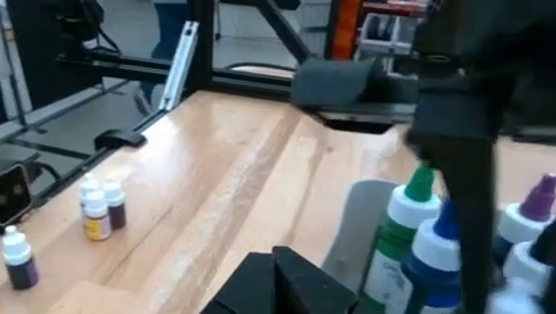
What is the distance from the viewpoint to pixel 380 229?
276 millimetres

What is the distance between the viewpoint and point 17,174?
34.4 centimetres

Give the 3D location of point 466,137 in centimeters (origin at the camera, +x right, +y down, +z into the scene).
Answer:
(6.3, -0.6, 15.3)

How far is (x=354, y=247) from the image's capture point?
0.294 meters

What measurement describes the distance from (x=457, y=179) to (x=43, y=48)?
294.5 centimetres

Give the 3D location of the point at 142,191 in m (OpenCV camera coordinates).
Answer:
(-0.137, 0.034, 0.419)

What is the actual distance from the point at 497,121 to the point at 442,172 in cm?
2.4

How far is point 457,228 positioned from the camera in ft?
0.536

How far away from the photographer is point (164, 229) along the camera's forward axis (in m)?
0.366

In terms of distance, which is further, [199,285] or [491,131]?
[199,285]

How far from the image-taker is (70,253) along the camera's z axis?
32.3cm

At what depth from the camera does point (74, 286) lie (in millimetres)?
291

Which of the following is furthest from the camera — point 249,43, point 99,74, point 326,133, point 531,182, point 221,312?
point 249,43

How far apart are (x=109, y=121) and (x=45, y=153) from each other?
1.768 feet

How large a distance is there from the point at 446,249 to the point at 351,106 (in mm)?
102

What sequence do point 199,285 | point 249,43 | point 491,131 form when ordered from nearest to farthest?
point 491,131 → point 199,285 → point 249,43

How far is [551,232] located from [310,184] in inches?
10.67

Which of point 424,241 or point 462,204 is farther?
point 424,241

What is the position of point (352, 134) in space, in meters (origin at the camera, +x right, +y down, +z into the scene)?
(0.099, -0.029, 0.599)

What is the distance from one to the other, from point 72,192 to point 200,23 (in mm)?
371

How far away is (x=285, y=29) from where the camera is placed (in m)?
0.656

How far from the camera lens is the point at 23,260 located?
0.274 metres

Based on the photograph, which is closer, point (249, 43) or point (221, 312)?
point (221, 312)
